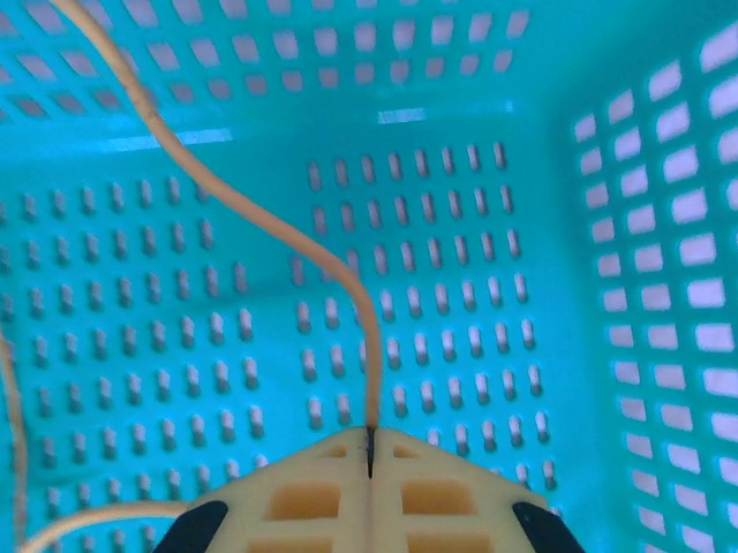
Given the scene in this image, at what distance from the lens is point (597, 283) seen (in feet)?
0.452

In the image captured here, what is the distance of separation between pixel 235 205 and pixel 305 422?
71 millimetres

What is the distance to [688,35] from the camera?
0.104m

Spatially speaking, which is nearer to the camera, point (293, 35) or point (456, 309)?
point (293, 35)

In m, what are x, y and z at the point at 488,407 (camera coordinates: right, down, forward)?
(0.038, 0.040, 0.144)

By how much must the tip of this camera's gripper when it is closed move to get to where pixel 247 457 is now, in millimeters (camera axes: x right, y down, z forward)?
(-38, 19, 45)

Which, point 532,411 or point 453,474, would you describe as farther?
point 532,411

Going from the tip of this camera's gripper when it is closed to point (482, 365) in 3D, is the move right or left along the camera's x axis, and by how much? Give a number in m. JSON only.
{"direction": "right", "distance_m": 0.036}

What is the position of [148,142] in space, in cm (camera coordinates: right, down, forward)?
(-6.9, -4.4, 14.1)

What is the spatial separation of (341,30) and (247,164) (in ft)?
0.165

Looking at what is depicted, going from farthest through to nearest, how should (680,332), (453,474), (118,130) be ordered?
(118,130) > (680,332) > (453,474)

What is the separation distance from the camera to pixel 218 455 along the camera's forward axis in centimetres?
13.8

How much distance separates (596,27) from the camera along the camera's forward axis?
0.119m

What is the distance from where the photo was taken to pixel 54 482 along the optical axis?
5.28 inches

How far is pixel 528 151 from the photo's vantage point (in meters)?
0.149

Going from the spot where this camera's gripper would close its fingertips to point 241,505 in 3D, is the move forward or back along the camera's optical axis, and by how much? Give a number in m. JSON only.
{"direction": "back", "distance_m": 0.030}

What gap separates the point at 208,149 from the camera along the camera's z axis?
0.143 metres

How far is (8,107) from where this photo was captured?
0.124 meters

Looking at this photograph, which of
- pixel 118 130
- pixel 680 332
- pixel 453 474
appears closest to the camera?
pixel 453 474

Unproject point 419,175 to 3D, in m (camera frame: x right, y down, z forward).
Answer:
(0.016, -0.035, 0.149)

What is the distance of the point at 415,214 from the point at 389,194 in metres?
0.011

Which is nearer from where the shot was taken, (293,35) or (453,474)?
(453,474)

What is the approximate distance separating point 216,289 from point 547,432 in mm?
115

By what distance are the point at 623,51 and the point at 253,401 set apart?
5.65 inches

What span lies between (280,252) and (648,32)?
115mm

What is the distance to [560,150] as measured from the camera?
0.475 ft

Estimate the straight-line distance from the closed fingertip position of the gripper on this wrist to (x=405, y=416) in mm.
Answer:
51
